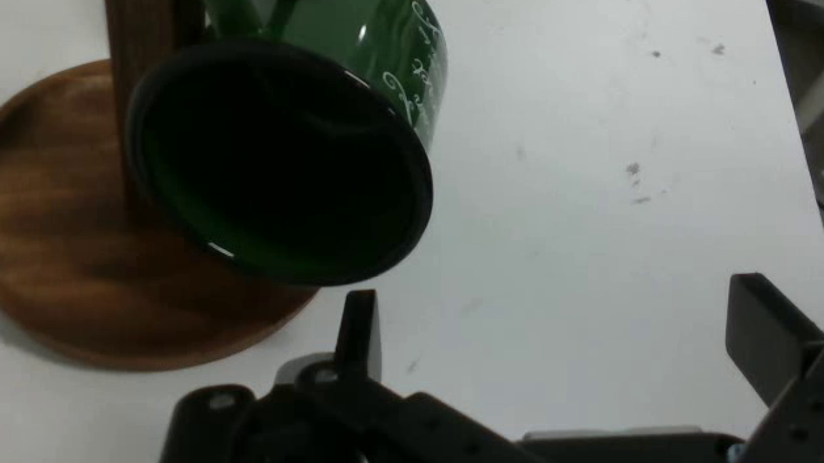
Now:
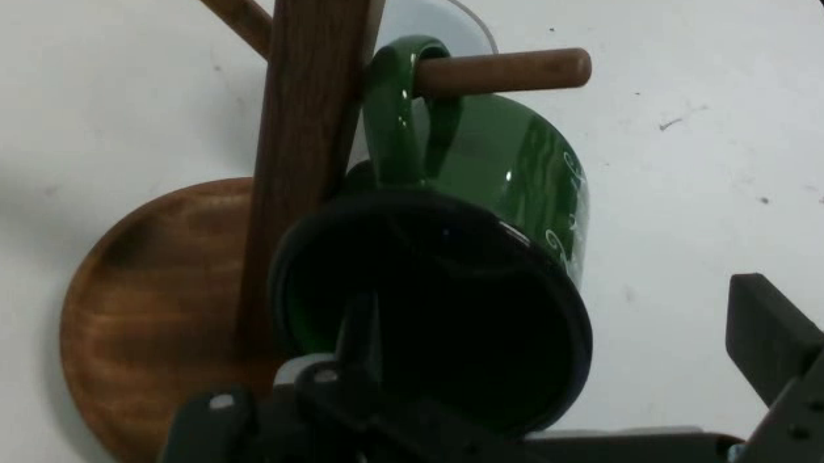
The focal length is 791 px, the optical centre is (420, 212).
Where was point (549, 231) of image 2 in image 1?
[388, 74]
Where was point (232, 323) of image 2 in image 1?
[124, 196]
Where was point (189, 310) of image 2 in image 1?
[79, 186]
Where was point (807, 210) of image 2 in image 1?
[697, 62]
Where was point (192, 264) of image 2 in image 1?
[80, 142]
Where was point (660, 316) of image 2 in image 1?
[547, 169]
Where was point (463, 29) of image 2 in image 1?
out of view
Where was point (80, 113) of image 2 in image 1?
out of view
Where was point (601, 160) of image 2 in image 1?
[496, 24]
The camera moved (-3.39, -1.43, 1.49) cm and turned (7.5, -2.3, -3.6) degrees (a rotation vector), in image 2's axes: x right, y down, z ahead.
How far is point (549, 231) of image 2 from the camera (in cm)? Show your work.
Same point in image 1: (388, 74)
Lens distortion: small
Corrected for the turn = (388, 74) rotated by (-7.5, 2.3, 3.6) degrees = (425, 178)
Parallax in x = 425 - 549 = -124 px
Pixels from centre = 425 - 420 = 5 px
Depth = (focal length * move right - pixels from centre * move ahead) / parallax = (791 * (-3.39) - 5 * 1.49) / (-124) = (-2681.49 - 7.45) / (-124) = -2688.94 / (-124) = 21.7 cm
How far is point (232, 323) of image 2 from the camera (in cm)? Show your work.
Same point in image 1: (124, 196)
Lens distortion: small
Corrected for the turn = (124, 196) rotated by (-7.5, 2.3, 3.6) degrees = (157, 282)
Parallax in x = 157 - 232 = -75 px
Pixels from centre = 157 - 420 = -263 px
Depth = (focal length * move right - pixels from centre * move ahead) / parallax = (791 * (-3.39) - (-263) * 1.49) / (-75) = (-2681.49 - (-391.87)) / (-75) = -2289.62 / (-75) = 30.5 cm
